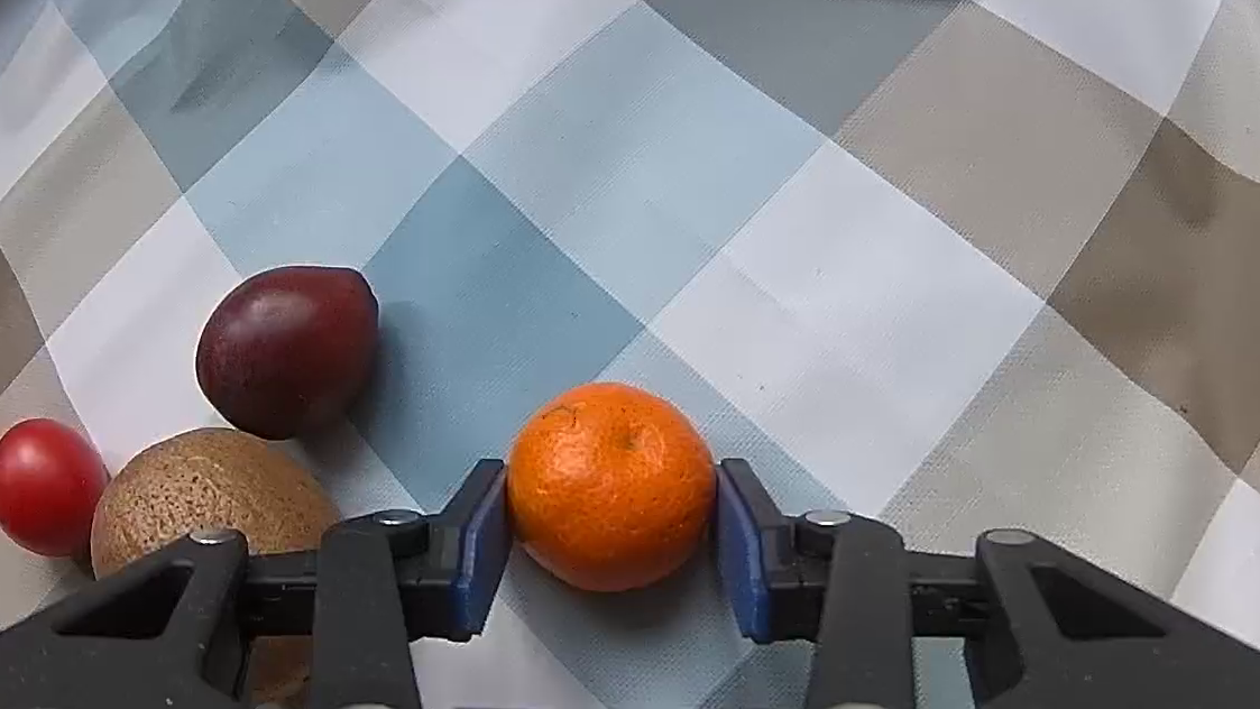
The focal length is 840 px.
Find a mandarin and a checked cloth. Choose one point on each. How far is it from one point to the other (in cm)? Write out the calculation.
Mandarin: at (610, 485), depth ≈ 11.8 cm
Checked cloth: at (720, 58), depth ≈ 19.2 cm
Gap in the image plane ≈ 8.6 cm
Depth gap = 19.2 - 11.8 = 7.4 cm
Straight-line distance = √(gap in the image plane² + depth gap²) = √(8.6² + 7.4²) = 11.3 cm
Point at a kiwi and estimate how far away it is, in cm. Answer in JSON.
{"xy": [210, 496], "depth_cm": 13.1}
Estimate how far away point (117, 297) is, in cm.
19.7
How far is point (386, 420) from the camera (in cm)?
17.2
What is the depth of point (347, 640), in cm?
6.9
